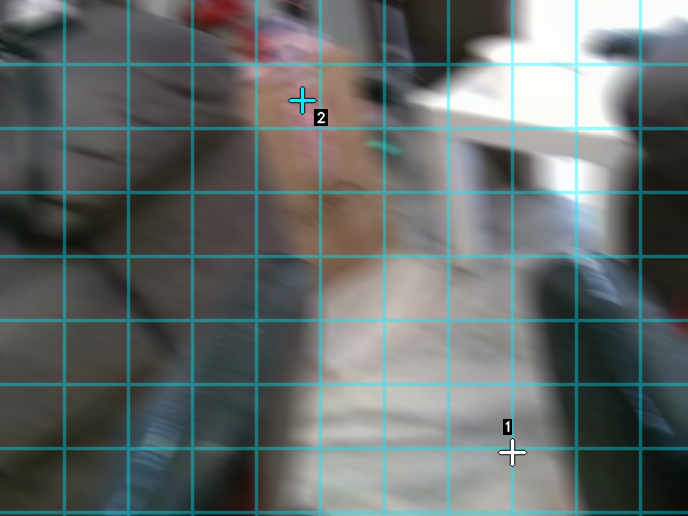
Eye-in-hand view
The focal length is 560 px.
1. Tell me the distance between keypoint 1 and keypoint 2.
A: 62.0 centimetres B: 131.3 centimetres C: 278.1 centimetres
A
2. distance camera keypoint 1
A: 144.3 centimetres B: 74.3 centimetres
B
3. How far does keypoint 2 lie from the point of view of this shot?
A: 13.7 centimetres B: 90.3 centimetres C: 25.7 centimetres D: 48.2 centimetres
B
